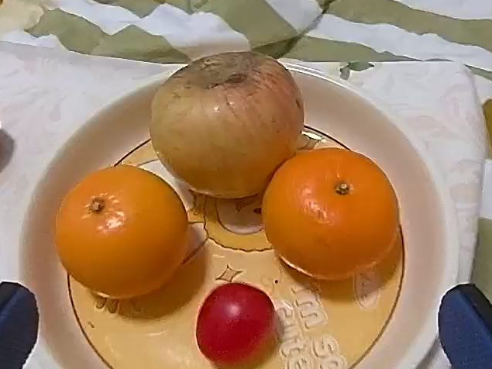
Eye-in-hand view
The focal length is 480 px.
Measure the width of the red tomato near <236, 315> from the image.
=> Around 30 mm
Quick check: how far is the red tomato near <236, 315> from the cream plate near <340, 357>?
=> Around 50 mm
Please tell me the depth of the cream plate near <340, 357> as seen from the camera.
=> Around 182 mm
